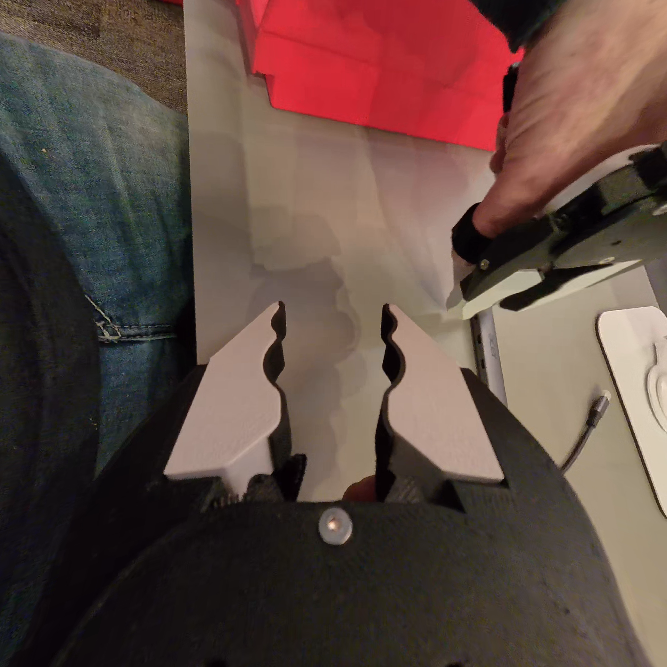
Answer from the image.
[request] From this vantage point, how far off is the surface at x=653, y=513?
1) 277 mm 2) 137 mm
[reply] 1
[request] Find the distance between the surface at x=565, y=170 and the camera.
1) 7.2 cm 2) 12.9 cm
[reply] 2
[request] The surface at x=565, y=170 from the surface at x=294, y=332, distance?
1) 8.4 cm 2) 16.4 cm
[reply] 2
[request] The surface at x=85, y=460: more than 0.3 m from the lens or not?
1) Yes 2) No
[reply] 2
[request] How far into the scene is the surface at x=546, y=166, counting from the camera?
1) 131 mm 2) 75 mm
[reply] 1
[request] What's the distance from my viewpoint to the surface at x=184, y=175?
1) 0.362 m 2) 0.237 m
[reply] 2
